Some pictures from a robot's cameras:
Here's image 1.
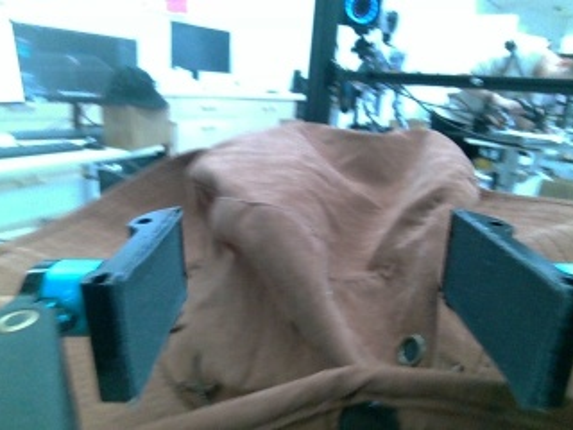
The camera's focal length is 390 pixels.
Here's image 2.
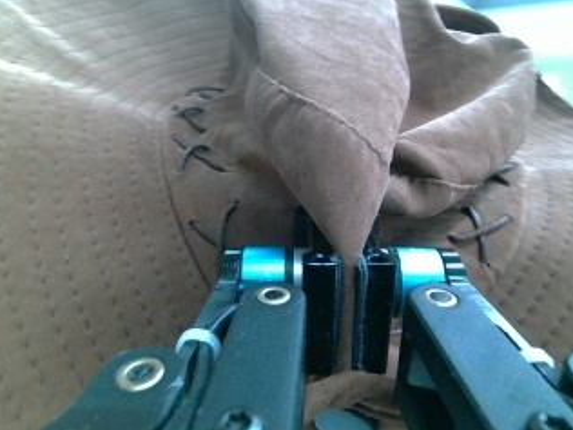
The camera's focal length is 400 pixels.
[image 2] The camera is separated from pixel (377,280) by 0.3 ft.
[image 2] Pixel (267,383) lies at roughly 0.2 ft from the camera.
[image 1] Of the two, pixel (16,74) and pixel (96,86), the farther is pixel (96,86).
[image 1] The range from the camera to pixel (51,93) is 5.7 ft.
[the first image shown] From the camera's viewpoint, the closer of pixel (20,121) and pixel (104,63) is pixel (104,63).
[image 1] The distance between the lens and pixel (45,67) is 5.6 ft.
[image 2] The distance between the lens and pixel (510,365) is 0.2 ft.
